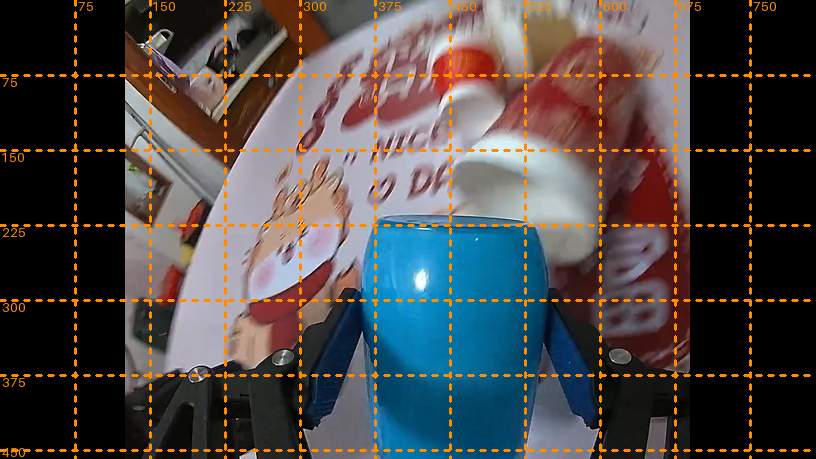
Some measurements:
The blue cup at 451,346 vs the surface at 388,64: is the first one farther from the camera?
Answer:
no
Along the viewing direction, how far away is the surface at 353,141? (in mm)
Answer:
~370 mm
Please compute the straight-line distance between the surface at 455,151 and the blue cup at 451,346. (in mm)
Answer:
~209 mm
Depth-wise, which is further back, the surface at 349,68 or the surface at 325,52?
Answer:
the surface at 325,52
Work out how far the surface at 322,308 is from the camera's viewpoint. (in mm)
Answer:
~265 mm
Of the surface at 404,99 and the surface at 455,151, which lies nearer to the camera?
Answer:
the surface at 455,151
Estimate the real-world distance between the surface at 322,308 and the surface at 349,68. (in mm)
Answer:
~445 mm
